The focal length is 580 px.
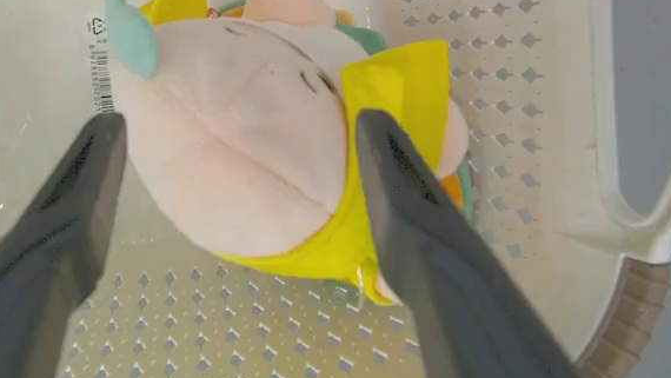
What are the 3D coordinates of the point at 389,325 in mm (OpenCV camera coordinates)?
(19, 53, 243)

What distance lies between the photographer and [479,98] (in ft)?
0.814

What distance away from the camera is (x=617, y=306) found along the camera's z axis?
0.628 ft

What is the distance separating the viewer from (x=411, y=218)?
0.081 metres

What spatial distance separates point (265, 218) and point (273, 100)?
1.25 inches

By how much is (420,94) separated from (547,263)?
80 mm

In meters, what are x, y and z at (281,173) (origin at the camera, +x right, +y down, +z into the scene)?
(-0.015, -0.004, 0.150)

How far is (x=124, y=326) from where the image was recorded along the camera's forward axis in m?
0.242

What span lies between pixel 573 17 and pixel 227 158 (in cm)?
12.9

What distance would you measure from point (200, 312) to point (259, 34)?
14.5 centimetres

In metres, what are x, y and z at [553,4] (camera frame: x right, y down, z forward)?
(0.076, -0.065, 0.205)

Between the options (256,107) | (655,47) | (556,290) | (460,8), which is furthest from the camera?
(655,47)

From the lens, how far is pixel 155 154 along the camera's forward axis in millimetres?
153

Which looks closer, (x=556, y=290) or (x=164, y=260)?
(x=556, y=290)

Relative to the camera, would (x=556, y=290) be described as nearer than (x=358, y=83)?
No

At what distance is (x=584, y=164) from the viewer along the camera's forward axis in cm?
20.2

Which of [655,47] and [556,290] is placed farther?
[655,47]

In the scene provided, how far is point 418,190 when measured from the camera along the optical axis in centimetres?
8.7

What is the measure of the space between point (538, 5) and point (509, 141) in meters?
0.053

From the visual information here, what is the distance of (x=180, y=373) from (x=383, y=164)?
0.528ft

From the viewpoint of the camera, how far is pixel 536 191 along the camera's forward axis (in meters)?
0.221

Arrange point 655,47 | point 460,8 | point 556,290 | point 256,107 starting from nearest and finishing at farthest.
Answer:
point 256,107, point 556,290, point 460,8, point 655,47

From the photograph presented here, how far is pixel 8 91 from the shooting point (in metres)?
0.271
